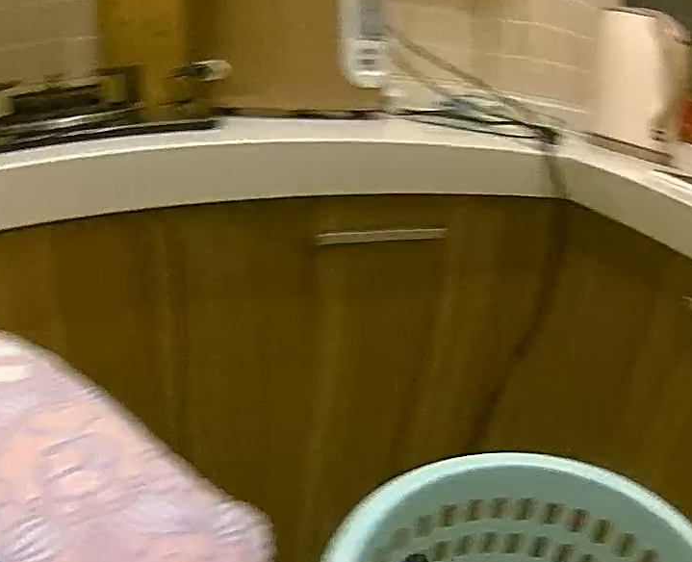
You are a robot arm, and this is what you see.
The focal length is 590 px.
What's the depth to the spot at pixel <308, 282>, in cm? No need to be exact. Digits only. 56
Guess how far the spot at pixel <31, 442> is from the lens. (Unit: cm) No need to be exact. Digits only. 26
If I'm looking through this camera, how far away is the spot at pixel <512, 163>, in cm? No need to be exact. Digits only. 60
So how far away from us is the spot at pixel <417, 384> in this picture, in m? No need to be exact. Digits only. 0.67
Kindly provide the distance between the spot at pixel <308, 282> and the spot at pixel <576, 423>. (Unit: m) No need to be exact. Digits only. 0.37
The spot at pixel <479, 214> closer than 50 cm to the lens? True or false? False.
